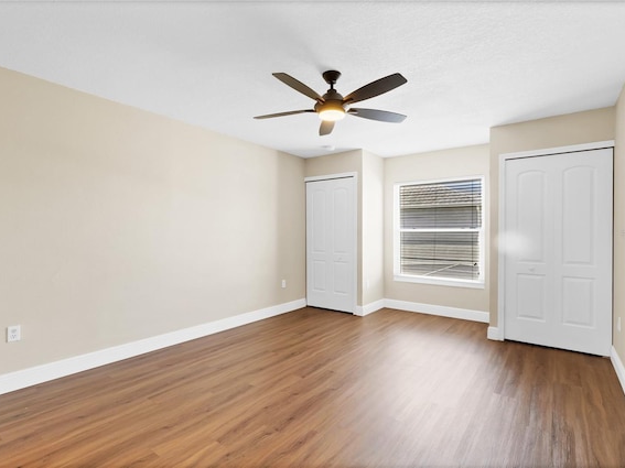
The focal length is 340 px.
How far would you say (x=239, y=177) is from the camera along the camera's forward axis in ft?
15.7

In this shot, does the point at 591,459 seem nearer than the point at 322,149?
Yes

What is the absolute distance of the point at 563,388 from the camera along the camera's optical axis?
2846 mm

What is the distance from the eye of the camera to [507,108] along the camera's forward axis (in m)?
3.53

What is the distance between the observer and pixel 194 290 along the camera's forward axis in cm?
416

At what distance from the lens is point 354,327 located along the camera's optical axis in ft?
15.2

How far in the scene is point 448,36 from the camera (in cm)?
227

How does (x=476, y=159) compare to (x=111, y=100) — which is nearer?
(x=111, y=100)

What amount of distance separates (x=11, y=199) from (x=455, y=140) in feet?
16.3

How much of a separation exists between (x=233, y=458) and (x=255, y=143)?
401 centimetres

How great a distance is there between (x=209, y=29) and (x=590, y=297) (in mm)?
4295

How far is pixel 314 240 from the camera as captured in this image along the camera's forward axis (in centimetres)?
578

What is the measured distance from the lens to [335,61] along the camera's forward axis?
2563mm

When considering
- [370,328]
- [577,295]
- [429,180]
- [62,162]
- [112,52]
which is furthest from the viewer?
[429,180]

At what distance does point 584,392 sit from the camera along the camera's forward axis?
2767mm

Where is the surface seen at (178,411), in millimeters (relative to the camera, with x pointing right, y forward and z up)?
(-982, 2476, -1294)

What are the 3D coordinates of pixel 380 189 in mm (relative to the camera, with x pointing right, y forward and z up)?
(1152, 5783, 745)

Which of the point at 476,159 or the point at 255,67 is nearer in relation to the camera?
the point at 255,67

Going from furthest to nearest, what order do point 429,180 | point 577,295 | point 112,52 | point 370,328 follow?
point 429,180
point 370,328
point 577,295
point 112,52

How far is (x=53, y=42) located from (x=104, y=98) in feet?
3.34

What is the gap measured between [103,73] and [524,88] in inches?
142

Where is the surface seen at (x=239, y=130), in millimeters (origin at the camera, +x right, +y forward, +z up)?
(-928, 4334, 1319)

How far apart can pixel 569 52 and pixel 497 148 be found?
171cm
